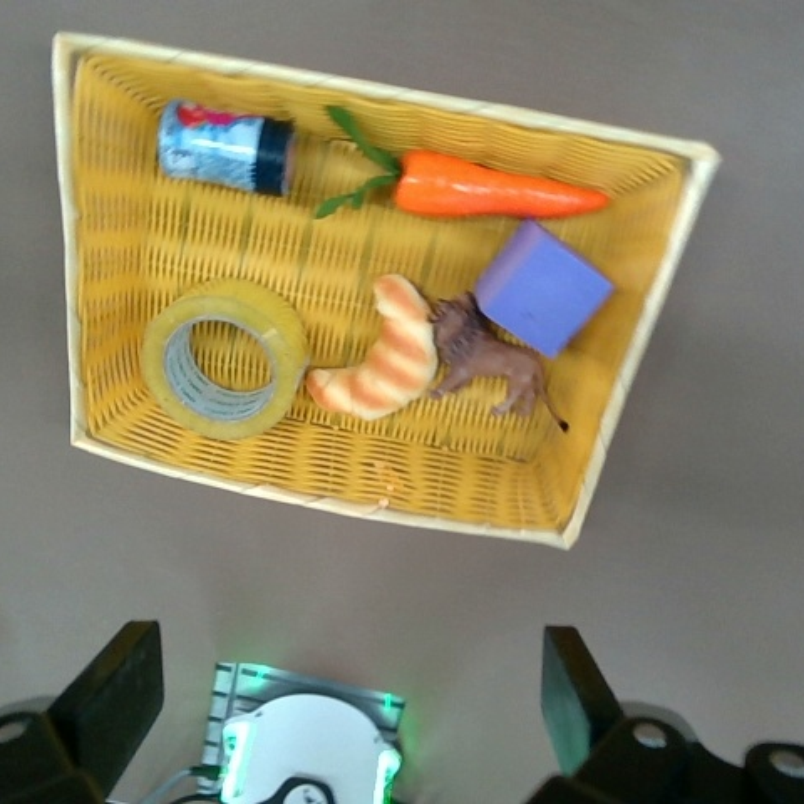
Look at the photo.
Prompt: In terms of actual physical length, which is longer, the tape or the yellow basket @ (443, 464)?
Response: the yellow basket

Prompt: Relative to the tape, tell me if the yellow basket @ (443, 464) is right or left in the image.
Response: right

